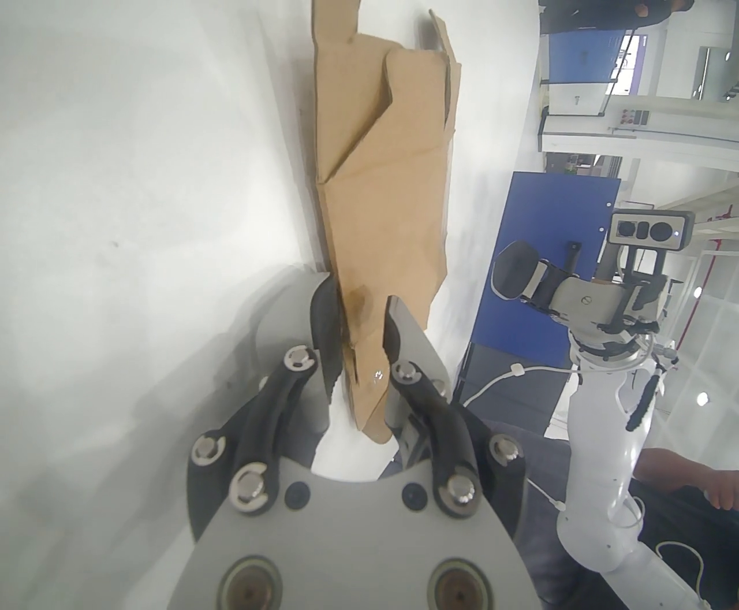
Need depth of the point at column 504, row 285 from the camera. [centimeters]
27.5 cm

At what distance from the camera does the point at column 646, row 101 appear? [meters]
4.117 m

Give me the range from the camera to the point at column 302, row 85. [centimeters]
8.3 cm

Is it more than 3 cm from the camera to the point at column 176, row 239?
yes

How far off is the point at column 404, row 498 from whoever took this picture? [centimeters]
5.8 cm

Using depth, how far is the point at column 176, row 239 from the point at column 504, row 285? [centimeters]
28.4 cm

